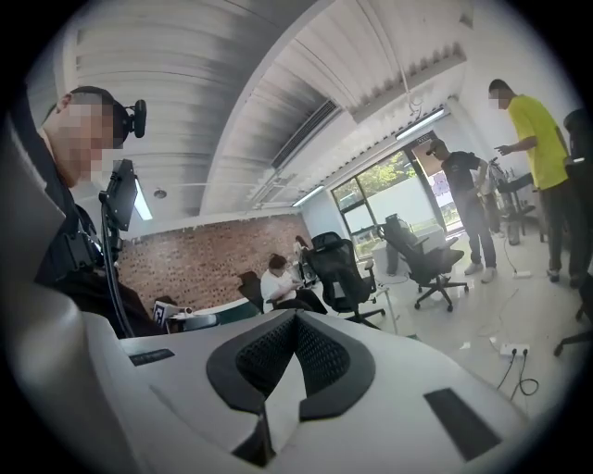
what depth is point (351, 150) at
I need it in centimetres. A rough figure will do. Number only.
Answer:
422
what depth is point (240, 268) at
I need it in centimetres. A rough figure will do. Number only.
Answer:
455
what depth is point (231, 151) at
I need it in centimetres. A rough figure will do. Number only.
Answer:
264
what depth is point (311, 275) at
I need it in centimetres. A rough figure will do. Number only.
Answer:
506
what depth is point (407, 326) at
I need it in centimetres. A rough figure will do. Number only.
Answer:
138
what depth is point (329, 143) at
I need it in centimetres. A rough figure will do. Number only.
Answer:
287
